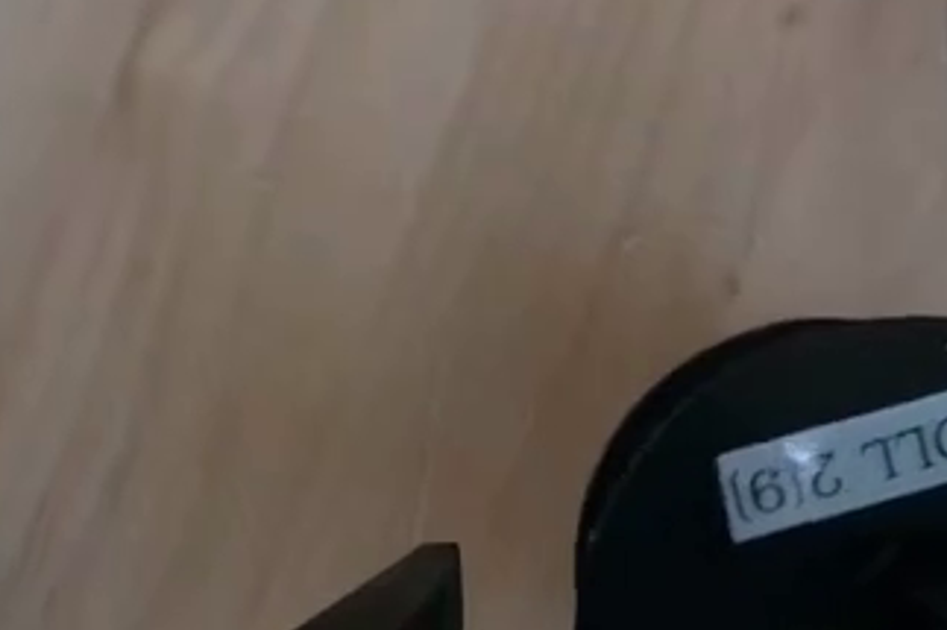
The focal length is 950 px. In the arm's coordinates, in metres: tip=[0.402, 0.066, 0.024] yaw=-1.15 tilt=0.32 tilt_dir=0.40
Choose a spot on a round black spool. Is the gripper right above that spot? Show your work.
Round black spool: at (901, 605)
Spot straight below the gripper: (672, 588)
Error right in the image ≈ 0.021 m
Error up in the image ≈ 0.001 m
Image right, in the arm's axes = (cos(yaw), sin(yaw)) = (cos(-1.15), sin(-1.15)) = (0.408, -0.913)
Image up, in the arm's axes = (-sin(yaw), cos(yaw)) = (0.913, 0.408)
Move = error right * image right + error up * image up = 0.021 * (0.408, -0.913) + 0.001 * (0.913, 0.408) = (0.009, -0.019) m
New position = tip + move = (0.402, 0.066) + (0.009, -0.019) = (0.411, 0.047) m
Length of the move = sqrt(0.009^2 + (-0.019)^2) = 0.021 m
Lined up (within 0.02 m)? 0.021 >= 0.02, so no
